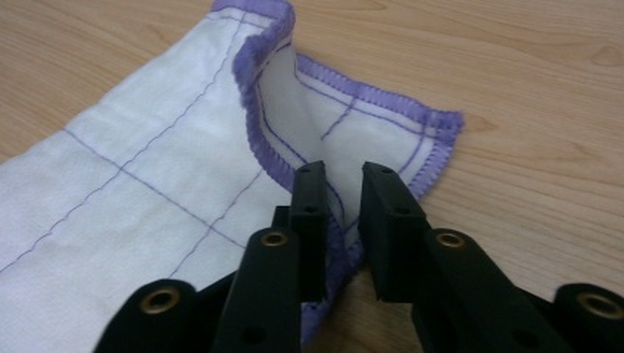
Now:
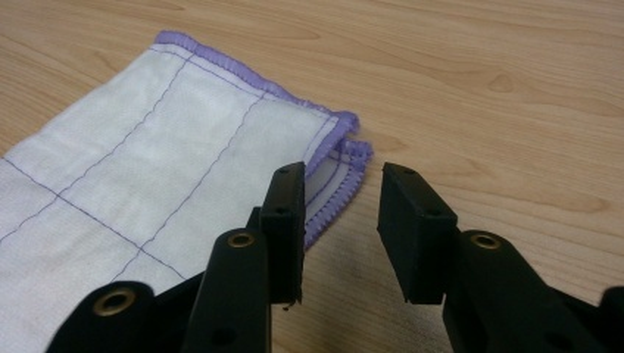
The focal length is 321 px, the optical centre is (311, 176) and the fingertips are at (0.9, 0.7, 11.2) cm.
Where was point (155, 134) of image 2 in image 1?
[217, 106]
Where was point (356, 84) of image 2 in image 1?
[431, 58]
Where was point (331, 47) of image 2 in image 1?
[400, 19]
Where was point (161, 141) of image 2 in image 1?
[224, 114]
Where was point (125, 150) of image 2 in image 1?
[187, 123]
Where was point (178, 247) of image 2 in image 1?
[252, 227]
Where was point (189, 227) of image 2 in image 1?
[262, 205]
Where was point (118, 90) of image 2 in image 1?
[175, 60]
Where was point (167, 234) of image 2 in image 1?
[238, 212]
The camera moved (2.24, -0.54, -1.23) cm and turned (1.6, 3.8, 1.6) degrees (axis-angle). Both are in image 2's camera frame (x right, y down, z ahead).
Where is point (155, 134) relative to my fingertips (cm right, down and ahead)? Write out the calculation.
In image 1: (217, 106)
Lens distortion: small
Corrected for the turn = (217, 106) rotated by (-1.6, -3.8, -1.6) degrees = (192, 117)
Parallax in x = 192 - 155 = 37 px
Pixels from centre = 192 - 311 = -119 px
Depth = (focal length · move right - pixels from centre · move ahead) / parallax = (321 · 2.24 - (-119) · (-1.23)) / 37 = (719.04 - 146.37) / 37 = 572.67 / 37 = 15.5 cm
Right of the camera = (x - centre x) · depth / focal length = (155 - 311) · 15.5 / 321 = -7.5 cm
Down from the camera = (y - centre y) · depth / focal length = (134 - 176) · 15.5 / 321 = -2.0 cm
From the fingertips = (right, down, depth) - fingertips = (-7.5, -2.0, 15.5) - (0.9, 0.7, 11.2) = (-8.4, -2.7, 4.3) cm
Would closing now pinch that exact spot? no
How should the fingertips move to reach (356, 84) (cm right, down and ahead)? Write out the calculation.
In image 1: (431, 58)
Lens distortion: small
Corrected for the turn = (431, 58) rotated by (-1.6, -3.8, -1.6) degrees = (403, 68)
Parallax in x = 403 - 356 = 47 px
Pixels from centre = 403 - 311 = 92 px
Depth = (focal length · move right - pixels from centre · move ahead) / parallax = (321 · 2.24 - 92 · (-1.23)) / 47 = (719.04 - (-113.16)) / 47 = 832.2 / 47 = 17.7 cm
Right of the camera = (x - centre x) · depth / focal length = (356 - 311) · 17.7 / 321 = 2.5 cm
Down from the camera = (y - centre y) · depth / focal length = (84 - 176) · 17.7 / 321 = -5.1 cm
From the fingertips = (right, down, depth) - fingertips = (2.5, -5.1, 17.7) - (0.9, 0.7, 11.2) = (1.6, -5.8, 6.5) cm
Would closing now pinch that exact spot? no
